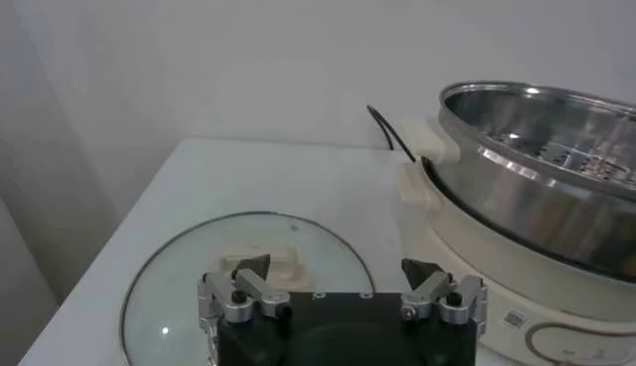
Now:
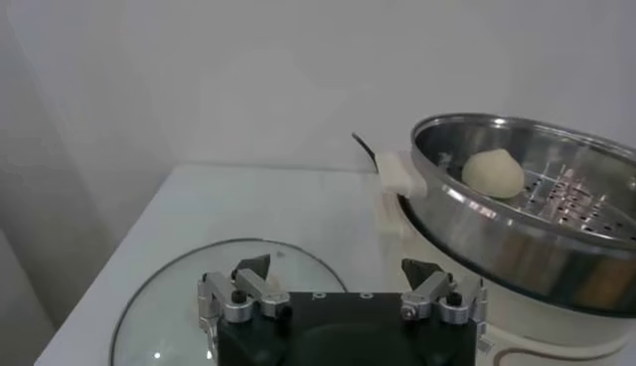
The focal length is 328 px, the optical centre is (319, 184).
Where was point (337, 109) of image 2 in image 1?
[352, 82]
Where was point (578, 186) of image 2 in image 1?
[613, 160]
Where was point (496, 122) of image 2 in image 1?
[528, 92]
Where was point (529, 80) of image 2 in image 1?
[554, 54]
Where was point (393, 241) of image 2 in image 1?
[417, 211]
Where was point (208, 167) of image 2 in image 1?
[216, 141]
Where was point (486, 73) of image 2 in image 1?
[509, 45]
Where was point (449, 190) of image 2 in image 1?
[485, 151]
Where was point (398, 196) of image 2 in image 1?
[425, 165]
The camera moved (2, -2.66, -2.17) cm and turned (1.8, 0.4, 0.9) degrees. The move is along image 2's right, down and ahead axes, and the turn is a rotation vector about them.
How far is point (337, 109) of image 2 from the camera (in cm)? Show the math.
In image 1: (352, 82)
Lens distortion: small
Corrected for the turn = (352, 82) rotated by (-1.8, -0.4, -0.9) degrees = (348, 93)
Disparity in y = 93 - 109 = -16 px
Pixels from centre = 93 - 184 = -91 px
Depth = (focal length * move down - pixels from centre * move ahead) / disparity = (328 * (-2.66) - (-91) * (-2.17)) / (-16) = (-872.48 - 197.47) / (-16) = -1069.95 / (-16) = 66.9 cm
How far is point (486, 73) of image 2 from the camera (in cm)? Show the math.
In image 1: (509, 45)
Lens distortion: small
Corrected for the turn = (509, 45) rotated by (-1.8, -0.4, -0.9) degrees = (501, 55)
Disparity in y = 55 - 73 = -18 px
Pixels from centre = 55 - 184 = -129 px
Depth = (focal length * move down - pixels from centre * move ahead) / disparity = (328 * (-2.66) - (-129) * (-2.17)) / (-18) = (-872.48 - 279.93) / (-18) = -1152.41 / (-18) = 64.0 cm
